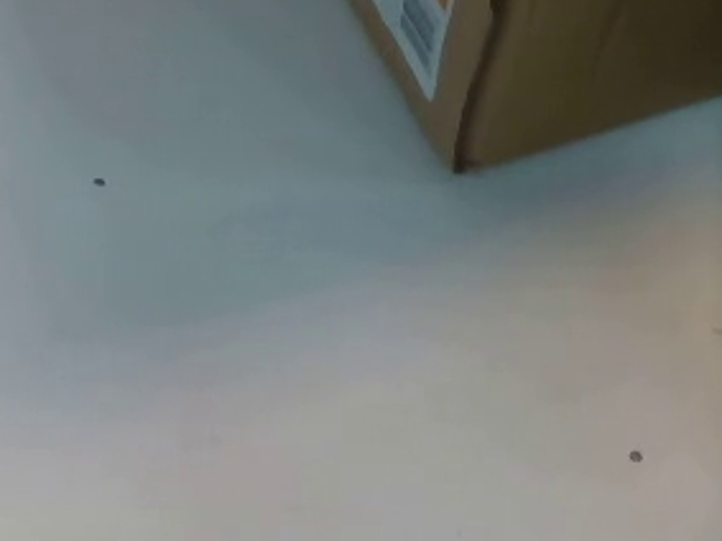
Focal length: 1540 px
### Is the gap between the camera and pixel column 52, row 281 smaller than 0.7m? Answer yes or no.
Yes

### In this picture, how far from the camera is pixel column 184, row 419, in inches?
Roughly 15.4in

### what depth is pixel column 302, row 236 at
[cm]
Roughly 42.4cm

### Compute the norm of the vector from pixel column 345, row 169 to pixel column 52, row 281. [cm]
Roughly 8.7cm

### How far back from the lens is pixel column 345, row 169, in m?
Roughly 0.438m

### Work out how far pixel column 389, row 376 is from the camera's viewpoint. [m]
Roughly 0.404m

